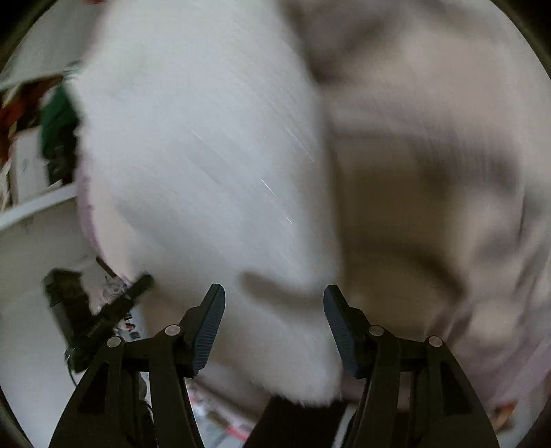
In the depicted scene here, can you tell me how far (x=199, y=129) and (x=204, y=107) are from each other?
1.9cm

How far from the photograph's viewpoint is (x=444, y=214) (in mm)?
99

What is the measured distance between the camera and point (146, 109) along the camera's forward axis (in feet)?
0.549

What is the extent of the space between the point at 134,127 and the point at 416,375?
30.9 centimetres

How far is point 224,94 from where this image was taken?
132 mm

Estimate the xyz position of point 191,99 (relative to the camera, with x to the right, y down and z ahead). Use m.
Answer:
(-0.071, -0.115, 0.145)

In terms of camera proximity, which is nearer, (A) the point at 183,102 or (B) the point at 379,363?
(B) the point at 379,363

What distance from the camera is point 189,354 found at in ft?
0.224

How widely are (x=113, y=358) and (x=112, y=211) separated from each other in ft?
0.868

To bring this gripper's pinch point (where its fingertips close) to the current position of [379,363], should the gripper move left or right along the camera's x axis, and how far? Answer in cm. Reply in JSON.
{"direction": "right", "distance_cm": 3.5}

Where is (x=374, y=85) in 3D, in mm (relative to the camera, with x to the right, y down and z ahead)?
(59, -87, 92)

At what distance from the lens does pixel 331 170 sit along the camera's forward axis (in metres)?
0.121

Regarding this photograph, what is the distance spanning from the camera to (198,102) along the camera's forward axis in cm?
14.3

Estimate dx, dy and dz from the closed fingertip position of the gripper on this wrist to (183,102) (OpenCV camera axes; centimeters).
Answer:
(-8.2, -15.3, 2.0)

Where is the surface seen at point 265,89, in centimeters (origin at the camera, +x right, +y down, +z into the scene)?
(-0.6, -9.7, 11.8)

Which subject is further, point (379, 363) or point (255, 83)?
point (255, 83)

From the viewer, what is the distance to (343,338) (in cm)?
8.4

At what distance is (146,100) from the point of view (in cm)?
16.4

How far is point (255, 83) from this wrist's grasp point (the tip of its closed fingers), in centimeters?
14.1

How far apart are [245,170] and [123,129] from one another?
196mm

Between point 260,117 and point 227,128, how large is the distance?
27 millimetres

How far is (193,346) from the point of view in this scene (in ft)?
0.237

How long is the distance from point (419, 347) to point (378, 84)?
0.138 meters

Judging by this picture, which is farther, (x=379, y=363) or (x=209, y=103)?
(x=209, y=103)
